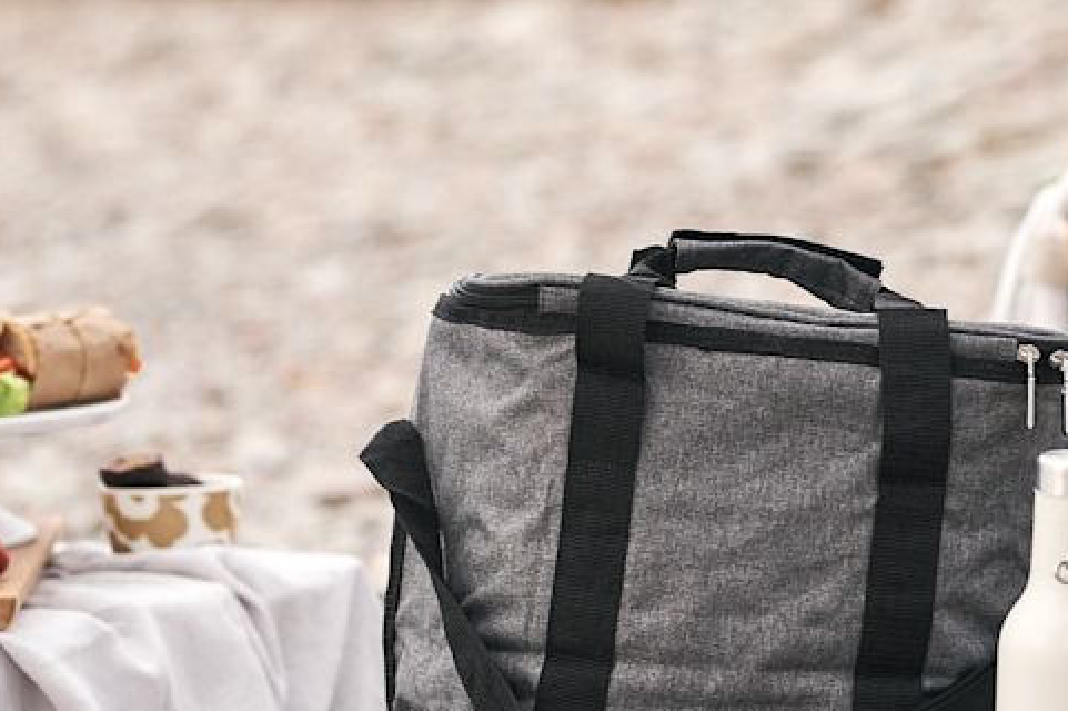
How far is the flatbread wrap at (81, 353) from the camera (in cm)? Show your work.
Edge pixels: (29, 358), (141, 358)
Physical size ~ 15.7 cm
Apparent size = 141 - 29 = 112 px
Focal length ~ 2220 px
Depth = focal length * physical size / apparent size = 2220 * 15.7 / 112 = 311.2 cm
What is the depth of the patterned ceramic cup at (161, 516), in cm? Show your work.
Edge pixels: (103, 521), (239, 511)
Physical size ~ 20.6 cm
Apparent size = sqrt((239 - 103)**2 + (521 - 511)**2) = 136 px
Depth = focal length * physical size / apparent size = 2220 * 20.6 / 136 = 336.3 cm
